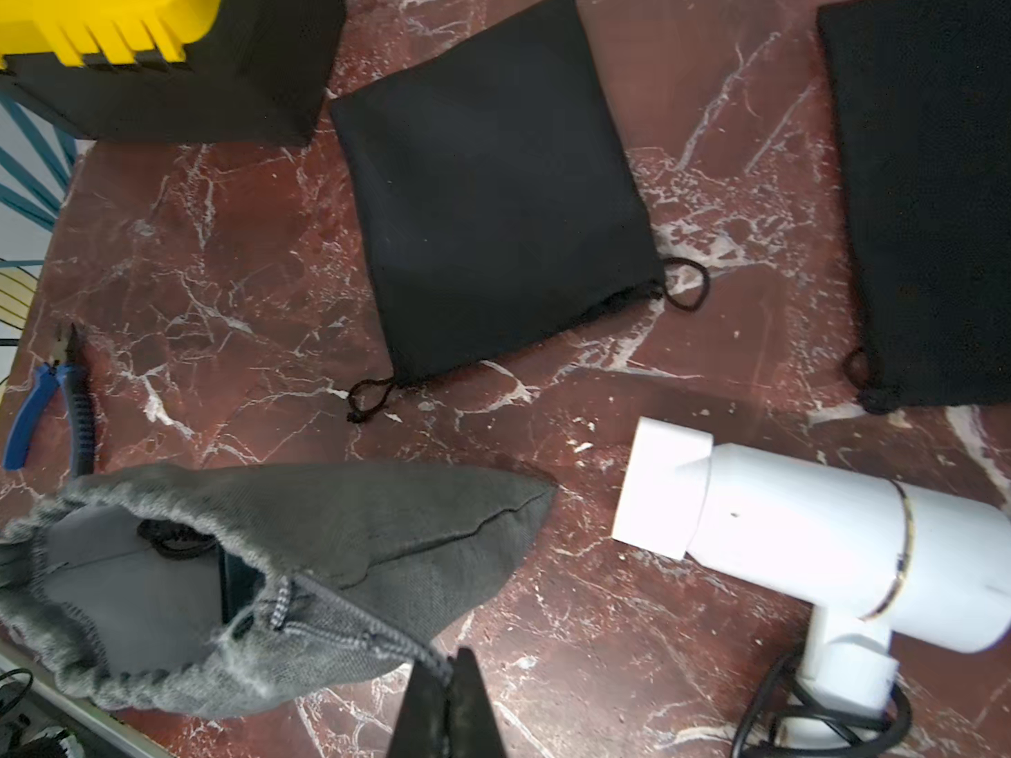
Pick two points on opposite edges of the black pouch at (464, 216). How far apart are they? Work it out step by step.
Real span ≈ 24.3 cm
Edges: (403, 70), (520, 348)
Span in pixels = √((520 - 403)² + (348 - 70)²) = 302 px
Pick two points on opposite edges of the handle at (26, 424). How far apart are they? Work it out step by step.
Real span ≈ 11.1 cm
Edges: (8, 470), (50, 367)
Span in pixels = √((50 - 8)² + (470 - 367)²) = 111 px
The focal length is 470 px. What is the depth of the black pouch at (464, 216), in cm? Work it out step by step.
Depth = focal length × real span / span in pixels = 470 × 24.3 / 302 = 37.8 cm
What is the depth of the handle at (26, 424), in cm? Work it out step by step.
Depth = focal length × real span / span in pixels = 470 × 11.1 / 111 = 47.0 cm
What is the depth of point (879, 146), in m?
0.28
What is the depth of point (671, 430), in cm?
26.2
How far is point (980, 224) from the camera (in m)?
0.26
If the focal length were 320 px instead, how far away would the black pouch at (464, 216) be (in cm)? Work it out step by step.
Depth = focal length × real span / span in pixels = 320 × 24.3 / 302 = 25.7 cm
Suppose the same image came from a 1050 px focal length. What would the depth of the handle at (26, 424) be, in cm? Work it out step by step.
Depth = focal length × real span / span in pixels = 1050 × 11.1 / 111 = 105.0 cm
